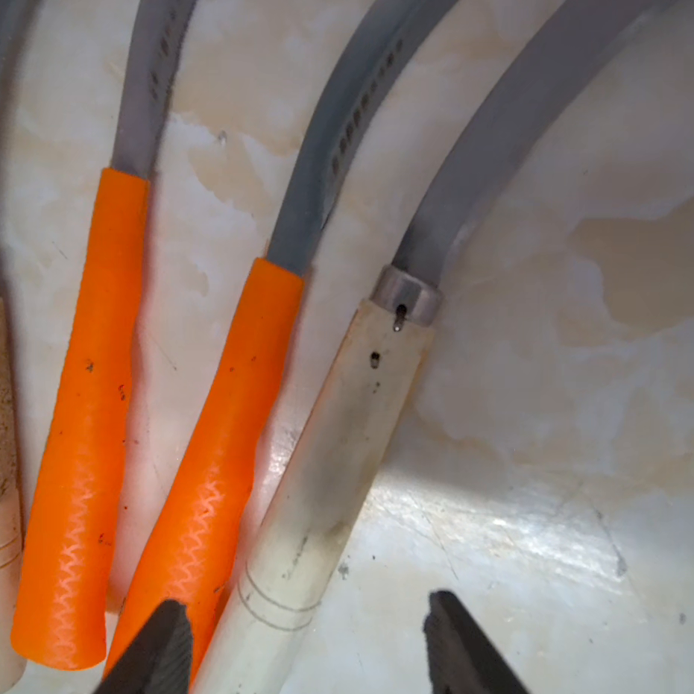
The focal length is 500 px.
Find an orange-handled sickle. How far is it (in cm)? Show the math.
Pixel: (60, 626)
Edges: (55, 667), (109, 168)
Size in the image = √((109 − 55)² + (667 − 168)²) = 502 px
True size ≈ 14.7 cm
Depth = focal length × true size ÷ size in the image = 500 × 14.7 ÷ 502 = 14.6 cm
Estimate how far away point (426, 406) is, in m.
0.140
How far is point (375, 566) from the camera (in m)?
0.151
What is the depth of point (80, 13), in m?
0.150
